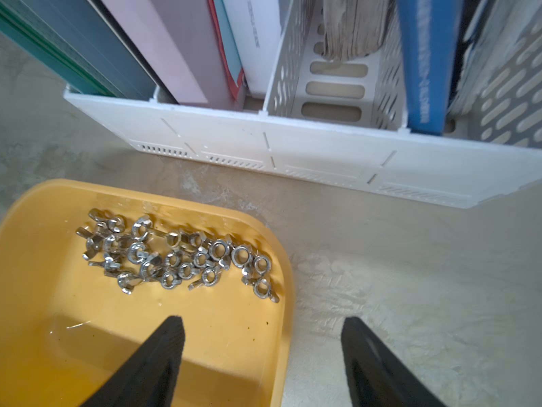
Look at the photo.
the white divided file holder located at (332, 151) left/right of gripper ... right
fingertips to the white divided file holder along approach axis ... 92 mm
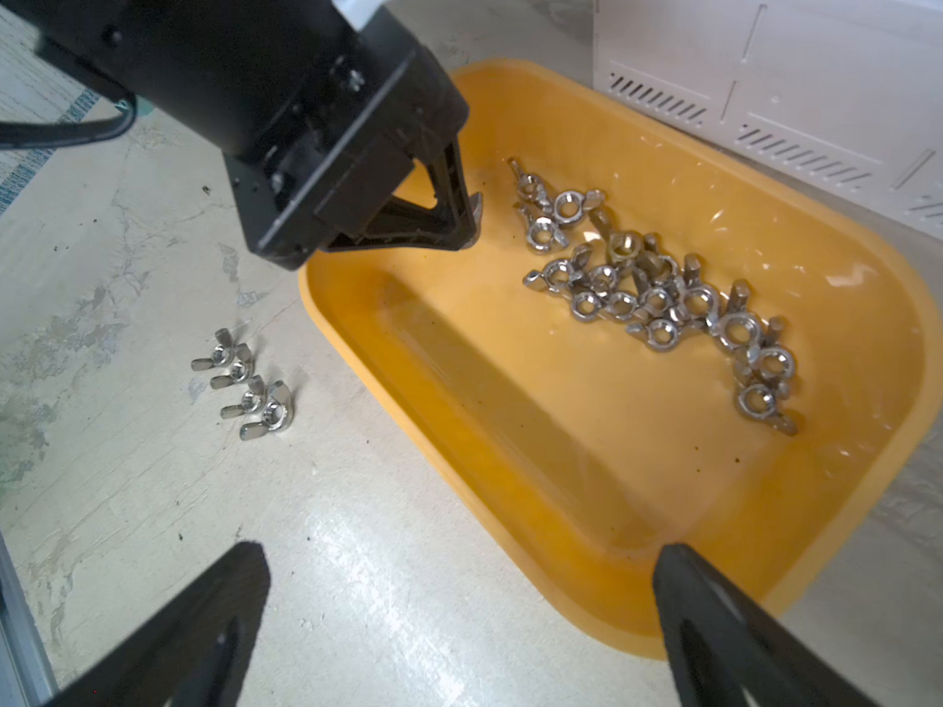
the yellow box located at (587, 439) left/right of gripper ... right
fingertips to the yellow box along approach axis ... 108 mm
